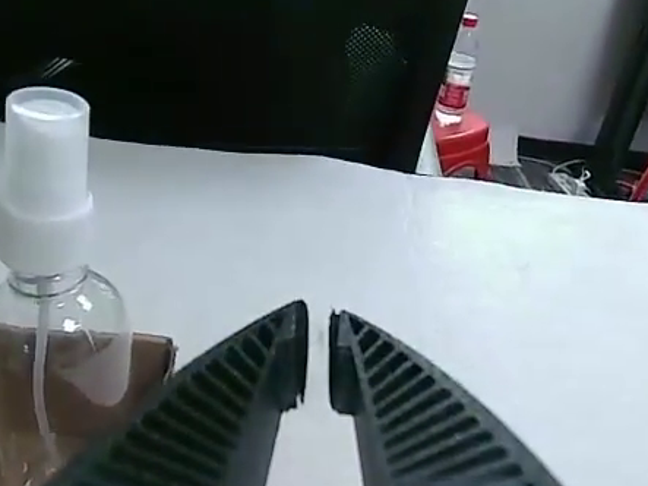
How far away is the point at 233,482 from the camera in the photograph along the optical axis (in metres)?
0.10

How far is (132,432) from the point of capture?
98mm

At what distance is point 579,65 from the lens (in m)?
2.02

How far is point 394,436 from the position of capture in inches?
3.86

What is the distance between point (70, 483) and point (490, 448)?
57 mm

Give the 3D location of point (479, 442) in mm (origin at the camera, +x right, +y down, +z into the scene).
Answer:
(22, 29, 95)

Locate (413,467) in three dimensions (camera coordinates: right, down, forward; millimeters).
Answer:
(12, 31, 91)

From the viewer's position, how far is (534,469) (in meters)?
0.09

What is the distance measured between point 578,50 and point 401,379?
6.981ft

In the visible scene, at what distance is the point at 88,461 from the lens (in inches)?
3.68

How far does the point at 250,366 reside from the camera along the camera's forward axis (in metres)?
0.12

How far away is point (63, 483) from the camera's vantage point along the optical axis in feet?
0.29

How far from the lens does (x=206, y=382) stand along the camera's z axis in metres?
0.11

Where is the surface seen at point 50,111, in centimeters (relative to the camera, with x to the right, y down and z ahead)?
(-6.5, -3.1, 16.1)
